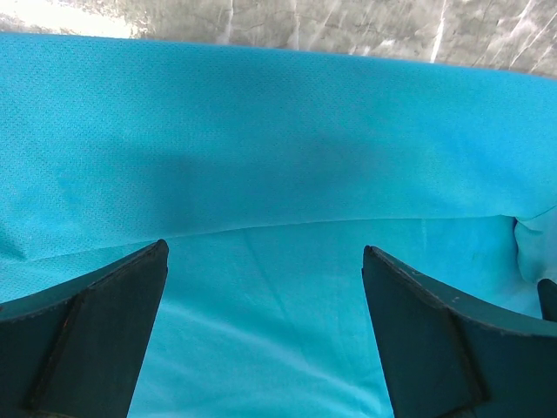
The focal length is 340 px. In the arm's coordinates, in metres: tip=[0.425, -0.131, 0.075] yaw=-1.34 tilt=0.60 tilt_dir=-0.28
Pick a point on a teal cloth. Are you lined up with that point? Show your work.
Teal cloth: pixel (271, 163)
Spot straight below the gripper: (238, 208)
Error right in the image ≈ 0.020 m
Error up in the image ≈ 0.026 m
Image right, in the arm's axes = (cos(yaw), sin(yaw)) = (cos(-1.34), sin(-1.34)) = (0.229, -0.973)
Image up, in the arm's axes = (-sin(yaw), cos(yaw)) = (0.973, 0.229)
Move = error right × image right + error up × image up = 0.020 × (0.229, -0.973) + 0.026 × (0.973, 0.229) = (0.030, -0.014) m
Target = tip + move = (0.425, -0.131) + (0.030, -0.014) = (0.455, -0.145) m
Length of the move = √(0.030² + (-0.014)²) = 0.033 m
Lined up (within 0.02 m)? 0.033 ≥ 0.02, so no
